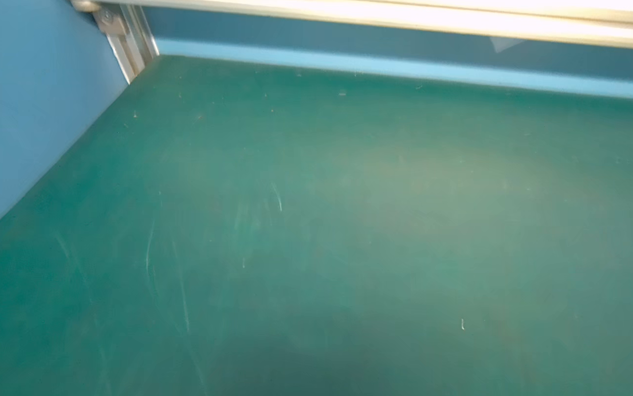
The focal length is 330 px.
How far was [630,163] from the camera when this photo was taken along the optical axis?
24.3 centimetres

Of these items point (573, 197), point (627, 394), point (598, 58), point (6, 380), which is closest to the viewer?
point (627, 394)

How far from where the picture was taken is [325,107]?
311mm

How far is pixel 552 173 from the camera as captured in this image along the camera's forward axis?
24.1 centimetres

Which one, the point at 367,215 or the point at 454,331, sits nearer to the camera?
the point at 454,331

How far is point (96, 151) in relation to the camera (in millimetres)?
290

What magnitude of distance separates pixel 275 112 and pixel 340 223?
13.4 cm

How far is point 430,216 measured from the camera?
0.222 m

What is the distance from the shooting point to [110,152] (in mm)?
289

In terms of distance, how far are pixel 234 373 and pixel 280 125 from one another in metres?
0.191

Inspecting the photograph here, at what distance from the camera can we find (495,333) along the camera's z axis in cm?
16.8

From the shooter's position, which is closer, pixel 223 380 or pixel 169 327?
pixel 223 380

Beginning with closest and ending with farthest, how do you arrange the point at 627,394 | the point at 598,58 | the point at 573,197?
the point at 627,394 < the point at 573,197 < the point at 598,58

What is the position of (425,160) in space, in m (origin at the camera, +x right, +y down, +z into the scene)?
(0.089, -0.027, 0.258)

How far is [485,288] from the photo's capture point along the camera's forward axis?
18.6 cm

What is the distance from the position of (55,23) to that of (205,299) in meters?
0.288

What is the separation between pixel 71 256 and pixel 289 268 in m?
0.136

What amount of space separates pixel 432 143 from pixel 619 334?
0.175 meters

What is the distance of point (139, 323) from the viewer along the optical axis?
7.60 inches

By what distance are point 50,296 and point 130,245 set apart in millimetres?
46

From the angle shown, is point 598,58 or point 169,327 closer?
point 169,327

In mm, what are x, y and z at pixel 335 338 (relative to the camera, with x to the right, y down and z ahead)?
(11, 72, 176)

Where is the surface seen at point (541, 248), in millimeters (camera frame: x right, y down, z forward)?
(150, 32, 199)
